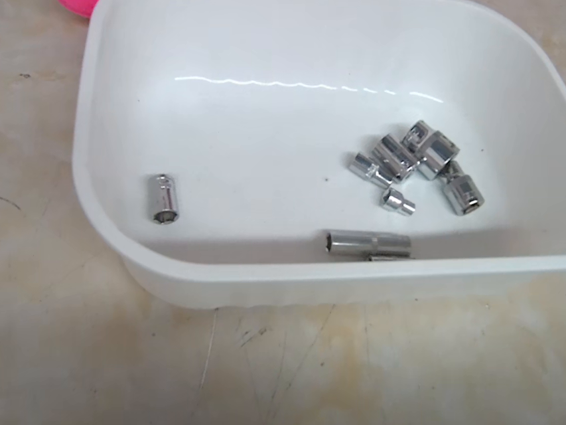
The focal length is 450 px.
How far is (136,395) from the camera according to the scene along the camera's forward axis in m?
0.189

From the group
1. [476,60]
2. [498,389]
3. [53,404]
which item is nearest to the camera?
[53,404]

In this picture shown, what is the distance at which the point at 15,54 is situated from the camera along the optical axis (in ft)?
0.860

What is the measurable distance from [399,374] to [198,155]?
15.0 centimetres

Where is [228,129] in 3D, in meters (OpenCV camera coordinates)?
(-0.032, -0.046, 0.264)

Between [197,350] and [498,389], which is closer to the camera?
[197,350]

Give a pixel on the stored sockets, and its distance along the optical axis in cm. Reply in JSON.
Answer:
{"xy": [421, 163], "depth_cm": 27.4}

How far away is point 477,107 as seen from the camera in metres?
0.295

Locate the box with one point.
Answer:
(359, 279)

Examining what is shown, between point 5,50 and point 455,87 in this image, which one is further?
point 455,87

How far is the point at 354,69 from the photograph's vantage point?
28.8 cm

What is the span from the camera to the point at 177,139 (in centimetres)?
25.3

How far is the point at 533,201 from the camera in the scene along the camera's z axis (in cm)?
25.9

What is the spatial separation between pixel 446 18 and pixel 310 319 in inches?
7.37

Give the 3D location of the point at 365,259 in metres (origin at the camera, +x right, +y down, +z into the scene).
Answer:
(0.044, 0.024, 0.242)

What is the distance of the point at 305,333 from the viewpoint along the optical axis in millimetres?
218

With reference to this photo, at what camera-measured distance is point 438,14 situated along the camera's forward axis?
10.58 inches

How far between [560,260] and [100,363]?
0.198 metres

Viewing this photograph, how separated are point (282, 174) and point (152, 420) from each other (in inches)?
5.31
